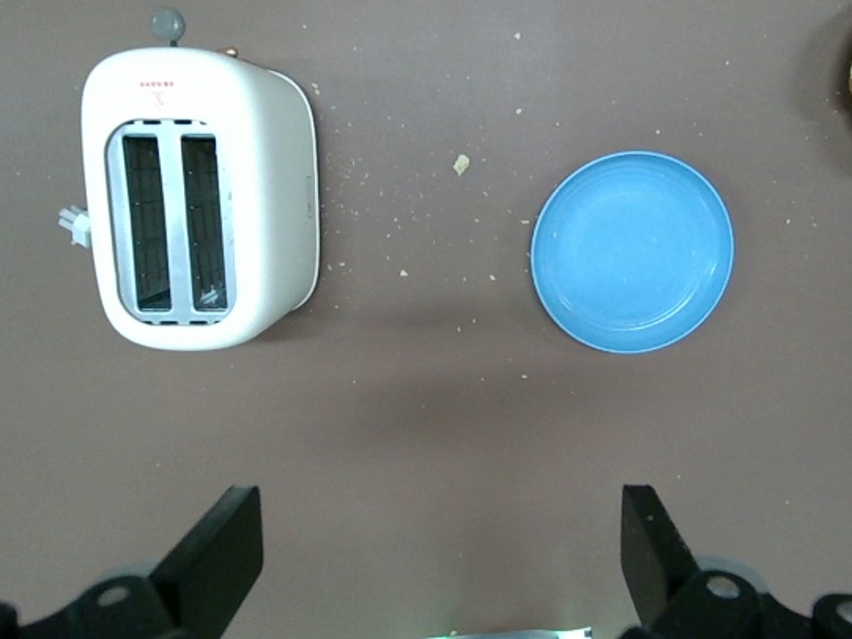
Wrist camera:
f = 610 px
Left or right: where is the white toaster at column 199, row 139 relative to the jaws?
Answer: left
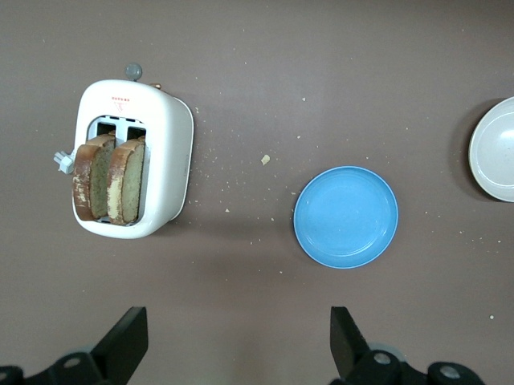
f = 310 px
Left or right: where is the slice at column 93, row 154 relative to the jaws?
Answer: left
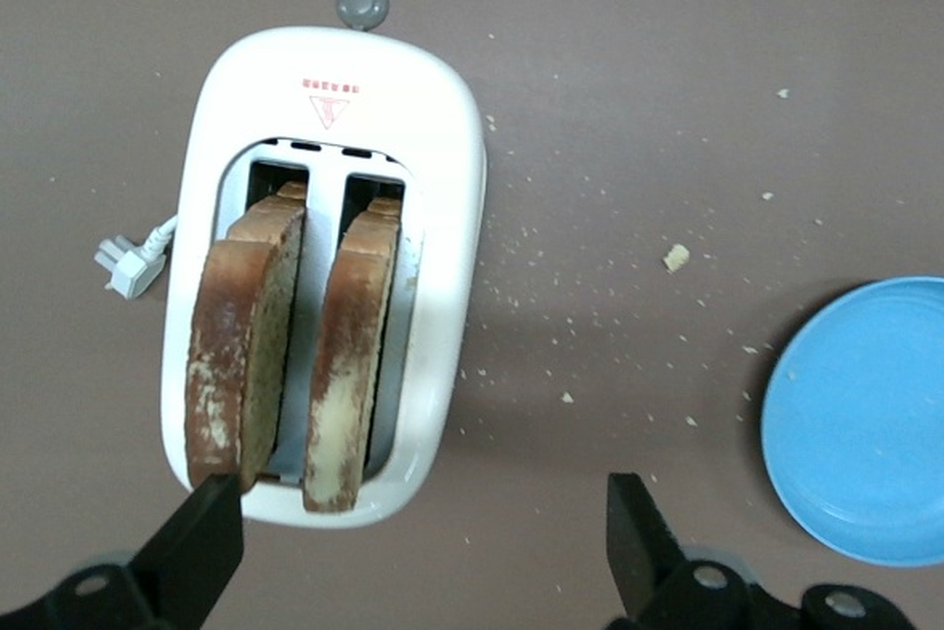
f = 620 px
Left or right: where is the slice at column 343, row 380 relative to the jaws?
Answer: left
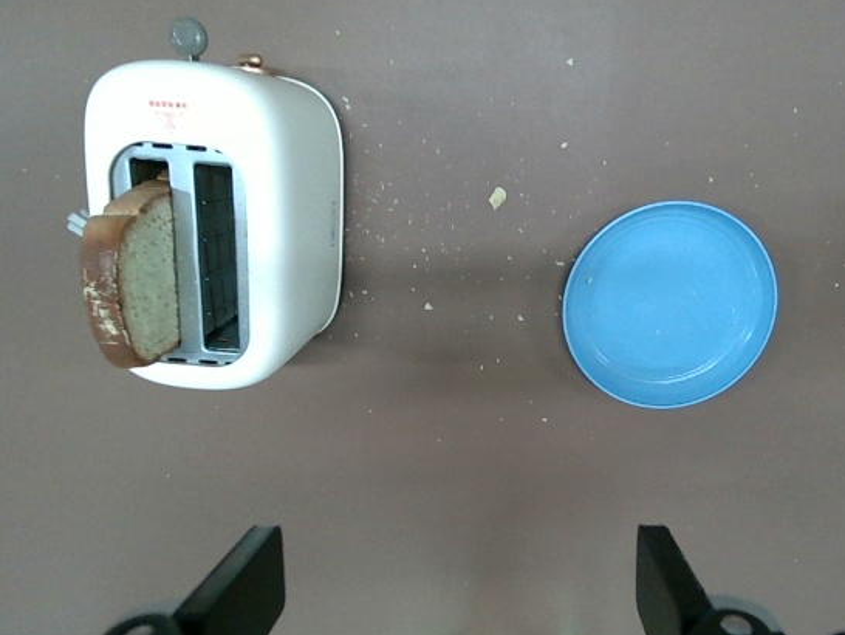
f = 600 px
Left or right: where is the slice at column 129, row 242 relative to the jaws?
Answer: left
